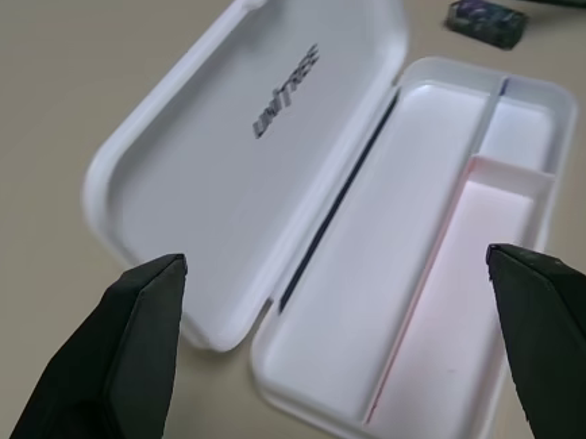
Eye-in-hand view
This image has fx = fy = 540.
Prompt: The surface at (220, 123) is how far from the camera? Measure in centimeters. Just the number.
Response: 17.9

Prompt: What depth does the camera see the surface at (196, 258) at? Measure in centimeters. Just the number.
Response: 17.4

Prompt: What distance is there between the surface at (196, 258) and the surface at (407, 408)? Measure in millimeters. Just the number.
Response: 88

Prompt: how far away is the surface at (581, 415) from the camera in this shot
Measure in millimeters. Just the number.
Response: 81

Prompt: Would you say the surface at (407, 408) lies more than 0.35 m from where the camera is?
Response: no

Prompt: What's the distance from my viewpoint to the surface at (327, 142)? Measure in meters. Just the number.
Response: 0.236

